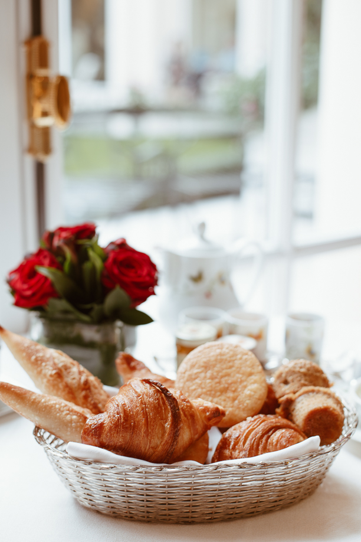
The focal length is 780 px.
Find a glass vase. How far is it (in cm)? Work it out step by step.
Pixel: (83, 343)
Opposite edges: (32, 321), (115, 356)
Span in pixels = sqrt((115 - 32)^2 + (356 - 321)^2) = 90 px
Physical span ≈ 12.3 cm
Distance = focal length * physical span / span in pixels = 780 * 12.3 / 90 = 106.6 cm
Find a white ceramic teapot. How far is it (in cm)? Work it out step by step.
Pixel: (202, 275)
Opposite edges: (160, 296), (260, 248)
Span in pixels = sqrt((260 - 160)^2 + (296 - 248)^2) = 111 px
Physical span ≈ 17.5 cm
Distance = focal length * physical span / span in pixels = 780 * 17.5 / 111 = 123.0 cm
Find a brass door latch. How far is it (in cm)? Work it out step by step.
Pixel: (44, 98)
Opposite edges: (40, 36), (45, 159)
Span in pixels = sqrt((45 - 40)^2 + (159 - 36)^2) = 123 px
Physical span ≈ 21.2 cm
Distance = focal length * physical span / span in pixels = 780 * 21.2 / 123 = 134.4 cm
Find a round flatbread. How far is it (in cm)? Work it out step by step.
Pixel: (225, 379)
Opposite edges: (184, 358), (263, 401)
Span in pixels = sqrt((263 - 184)^2 + (401 - 358)^2) = 90 px
Physical span ≈ 10.4 cm
Distance = focal length * physical span / span in pixels = 780 * 10.4 / 90 = 90.1 cm
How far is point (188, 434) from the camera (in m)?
0.795
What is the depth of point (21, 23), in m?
1.318
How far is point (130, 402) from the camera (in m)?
0.785
